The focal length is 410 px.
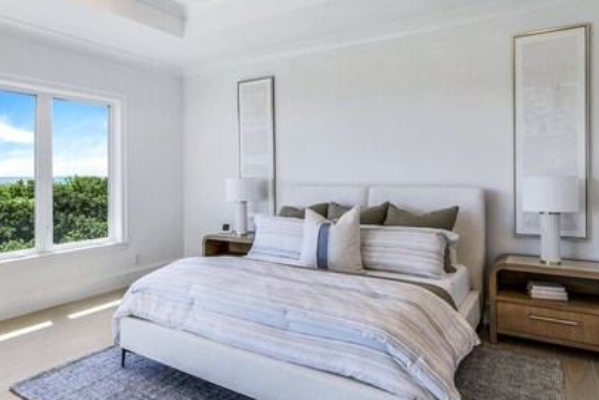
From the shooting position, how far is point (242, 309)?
2237 millimetres

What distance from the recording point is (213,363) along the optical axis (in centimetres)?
223

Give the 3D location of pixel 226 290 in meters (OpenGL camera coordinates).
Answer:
(-0.43, -0.52, -2.36)

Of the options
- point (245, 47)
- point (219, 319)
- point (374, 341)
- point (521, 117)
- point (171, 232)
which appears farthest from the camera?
point (171, 232)

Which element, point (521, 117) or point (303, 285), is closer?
point (303, 285)

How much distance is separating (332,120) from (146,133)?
2263mm

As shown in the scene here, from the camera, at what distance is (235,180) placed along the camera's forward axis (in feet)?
14.4

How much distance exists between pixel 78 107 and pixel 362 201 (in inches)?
126

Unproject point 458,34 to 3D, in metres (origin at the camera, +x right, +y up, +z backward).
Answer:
(1.35, 1.43, -3.63)

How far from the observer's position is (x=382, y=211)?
3.63 m

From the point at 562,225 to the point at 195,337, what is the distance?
2.85 m

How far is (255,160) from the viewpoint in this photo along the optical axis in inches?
185

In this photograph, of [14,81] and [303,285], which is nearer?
[303,285]

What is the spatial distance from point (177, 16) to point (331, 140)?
1.95 meters

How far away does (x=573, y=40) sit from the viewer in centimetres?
324

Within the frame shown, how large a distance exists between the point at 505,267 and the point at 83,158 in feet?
13.7

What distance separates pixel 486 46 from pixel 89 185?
4.15 meters

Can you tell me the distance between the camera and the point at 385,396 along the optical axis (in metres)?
1.76

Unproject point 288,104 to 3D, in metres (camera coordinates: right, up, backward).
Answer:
(-0.14, 1.06, -4.47)

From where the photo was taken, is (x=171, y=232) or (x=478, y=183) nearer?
(x=478, y=183)

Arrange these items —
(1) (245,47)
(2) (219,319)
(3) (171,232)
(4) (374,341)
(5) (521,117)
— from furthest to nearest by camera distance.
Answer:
(3) (171,232), (1) (245,47), (5) (521,117), (2) (219,319), (4) (374,341)

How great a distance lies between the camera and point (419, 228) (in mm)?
3251

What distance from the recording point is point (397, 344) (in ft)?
5.97
